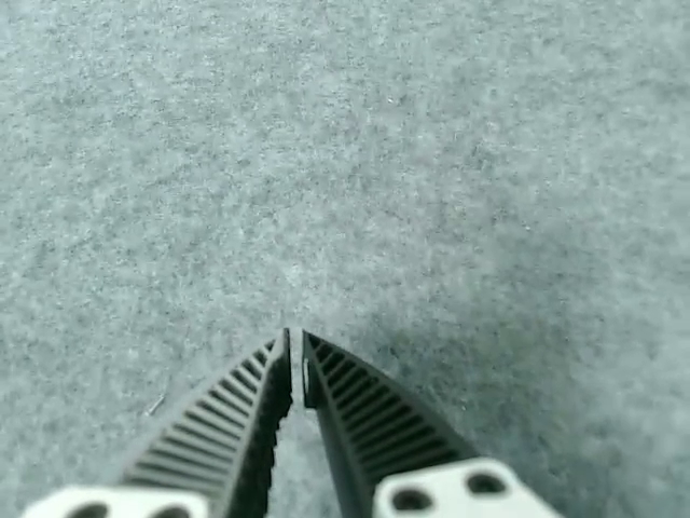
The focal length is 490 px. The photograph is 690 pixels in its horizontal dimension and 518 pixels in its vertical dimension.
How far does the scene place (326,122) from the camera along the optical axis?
0.240m

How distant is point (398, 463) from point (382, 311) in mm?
110

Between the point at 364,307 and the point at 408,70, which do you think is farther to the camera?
the point at 408,70

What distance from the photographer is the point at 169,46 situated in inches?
11.12

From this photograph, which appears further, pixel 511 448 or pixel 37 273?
pixel 37 273

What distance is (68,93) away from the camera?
0.275m

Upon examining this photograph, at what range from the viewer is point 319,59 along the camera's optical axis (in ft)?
0.857

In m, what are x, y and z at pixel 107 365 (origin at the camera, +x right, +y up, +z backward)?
(-0.094, -0.042, -0.193)

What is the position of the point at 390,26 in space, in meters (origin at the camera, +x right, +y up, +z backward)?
(0.025, 0.126, -0.267)

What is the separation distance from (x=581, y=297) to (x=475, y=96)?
0.109 metres

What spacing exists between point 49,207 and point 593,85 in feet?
0.869

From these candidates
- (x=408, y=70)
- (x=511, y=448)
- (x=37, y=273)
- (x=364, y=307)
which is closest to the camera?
(x=511, y=448)

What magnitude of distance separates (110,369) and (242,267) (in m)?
0.064

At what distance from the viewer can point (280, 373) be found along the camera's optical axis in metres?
0.113

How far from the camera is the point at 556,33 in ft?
0.811

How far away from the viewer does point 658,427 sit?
158 millimetres

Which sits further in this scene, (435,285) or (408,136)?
(408,136)

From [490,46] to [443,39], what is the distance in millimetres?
24

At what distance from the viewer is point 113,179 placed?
0.239 meters

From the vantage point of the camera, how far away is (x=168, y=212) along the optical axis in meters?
0.225

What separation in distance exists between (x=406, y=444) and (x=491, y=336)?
4.10 inches

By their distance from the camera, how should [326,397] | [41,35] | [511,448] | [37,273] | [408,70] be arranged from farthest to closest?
[41,35] → [408,70] → [37,273] → [511,448] → [326,397]

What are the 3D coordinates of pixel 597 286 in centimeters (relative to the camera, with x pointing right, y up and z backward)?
(9.5, -1.1, -18.3)
